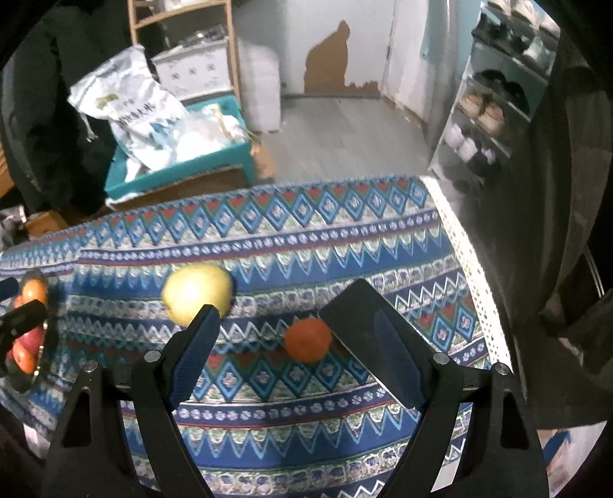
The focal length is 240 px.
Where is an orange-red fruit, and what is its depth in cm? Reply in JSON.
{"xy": [307, 340], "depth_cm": 21.1}
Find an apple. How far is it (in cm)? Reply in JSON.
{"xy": [197, 292], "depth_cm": 21.5}
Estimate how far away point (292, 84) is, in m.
1.285
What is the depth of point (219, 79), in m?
0.534
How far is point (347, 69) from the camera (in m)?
1.221
